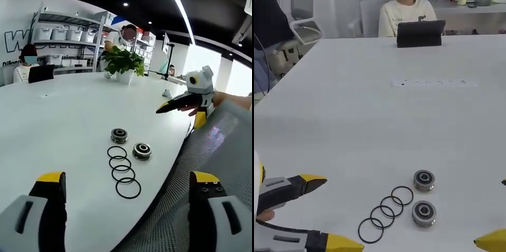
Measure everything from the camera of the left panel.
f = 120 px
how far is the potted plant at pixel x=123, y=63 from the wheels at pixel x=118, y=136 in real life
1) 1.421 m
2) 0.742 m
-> 2
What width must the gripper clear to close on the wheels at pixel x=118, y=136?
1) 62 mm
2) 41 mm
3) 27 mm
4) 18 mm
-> 2
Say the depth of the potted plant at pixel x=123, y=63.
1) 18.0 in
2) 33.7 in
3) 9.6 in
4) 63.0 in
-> 2
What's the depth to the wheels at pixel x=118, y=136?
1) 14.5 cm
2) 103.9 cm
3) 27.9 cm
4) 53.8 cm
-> 3
